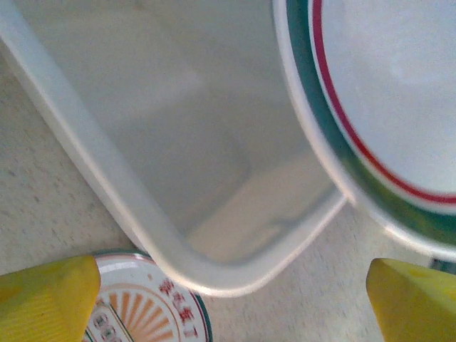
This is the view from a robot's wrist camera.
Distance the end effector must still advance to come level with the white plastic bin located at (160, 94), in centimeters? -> 27 centimeters
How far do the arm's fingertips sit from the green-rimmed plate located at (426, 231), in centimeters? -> 7 centimeters
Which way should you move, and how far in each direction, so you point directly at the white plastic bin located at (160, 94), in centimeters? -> left: 9 centimeters, up: 0 centimeters
